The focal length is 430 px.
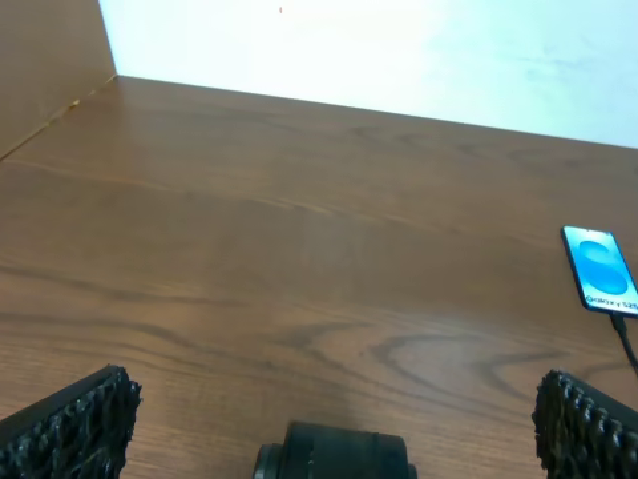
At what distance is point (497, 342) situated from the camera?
0.47 meters

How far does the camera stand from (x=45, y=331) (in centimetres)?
46.1

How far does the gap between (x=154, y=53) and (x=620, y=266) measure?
894mm

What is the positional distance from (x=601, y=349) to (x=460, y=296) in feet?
0.54

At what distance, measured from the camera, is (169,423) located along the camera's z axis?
0.40 meters

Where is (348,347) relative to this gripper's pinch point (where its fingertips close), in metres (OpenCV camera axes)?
(0.029, 0.083, 0.368)

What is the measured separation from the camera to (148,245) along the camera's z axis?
0.56 meters

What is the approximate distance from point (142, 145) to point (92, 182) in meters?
0.12

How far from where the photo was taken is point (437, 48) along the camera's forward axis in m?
0.77

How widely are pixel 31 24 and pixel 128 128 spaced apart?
0.20m

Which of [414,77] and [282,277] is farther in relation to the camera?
[414,77]

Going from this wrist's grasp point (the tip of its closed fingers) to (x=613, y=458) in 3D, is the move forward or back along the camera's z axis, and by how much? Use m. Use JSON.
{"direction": "back", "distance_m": 0.023}

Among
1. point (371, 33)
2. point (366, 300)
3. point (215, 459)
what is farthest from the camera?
point (371, 33)

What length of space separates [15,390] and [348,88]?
70.6cm

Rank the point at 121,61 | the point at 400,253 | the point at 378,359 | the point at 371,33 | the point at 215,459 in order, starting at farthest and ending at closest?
the point at 121,61 → the point at 371,33 → the point at 400,253 → the point at 378,359 → the point at 215,459

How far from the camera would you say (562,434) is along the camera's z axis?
0.284 feet

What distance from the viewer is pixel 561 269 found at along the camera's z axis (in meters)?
0.56

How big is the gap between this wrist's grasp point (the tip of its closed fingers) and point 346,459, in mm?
146

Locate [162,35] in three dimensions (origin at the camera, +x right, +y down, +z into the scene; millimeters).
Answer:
(-300, -394, 844)

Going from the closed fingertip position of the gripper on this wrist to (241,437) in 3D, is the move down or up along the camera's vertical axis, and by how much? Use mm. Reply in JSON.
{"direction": "down", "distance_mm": 144}

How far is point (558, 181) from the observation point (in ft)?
2.35

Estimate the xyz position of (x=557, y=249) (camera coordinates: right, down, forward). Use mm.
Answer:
(337, 14, 591)

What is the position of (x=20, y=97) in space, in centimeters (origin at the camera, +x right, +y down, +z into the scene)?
(-46.6, -22.1, 69.1)

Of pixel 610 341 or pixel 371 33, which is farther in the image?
pixel 371 33

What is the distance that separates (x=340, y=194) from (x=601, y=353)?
395 mm

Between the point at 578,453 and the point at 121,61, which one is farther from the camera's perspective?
the point at 121,61

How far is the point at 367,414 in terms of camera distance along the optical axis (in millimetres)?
410
